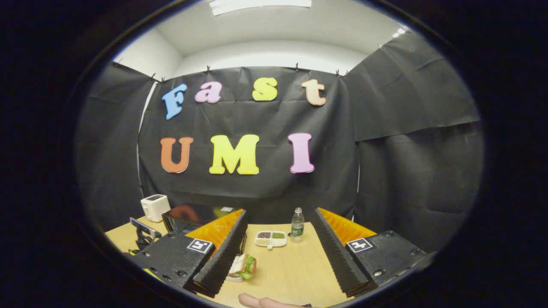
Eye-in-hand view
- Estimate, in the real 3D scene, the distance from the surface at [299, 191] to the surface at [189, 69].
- 164 centimeters
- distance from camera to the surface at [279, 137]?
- 93 centimeters
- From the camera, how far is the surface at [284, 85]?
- 96 centimeters
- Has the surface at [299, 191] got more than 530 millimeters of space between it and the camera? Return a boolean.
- true
